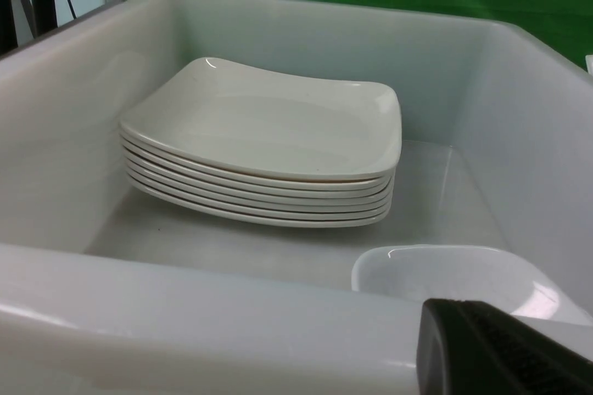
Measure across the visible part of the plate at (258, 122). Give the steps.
Actual size: about 24.8 cm
Opposite edges: (141, 102), (400, 142)
Size in pixels = sqrt((400 - 141)^2 + (142 - 102)^2) = 262 px
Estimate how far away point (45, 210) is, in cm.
33.8
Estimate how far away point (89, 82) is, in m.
0.38
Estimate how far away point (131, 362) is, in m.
0.14
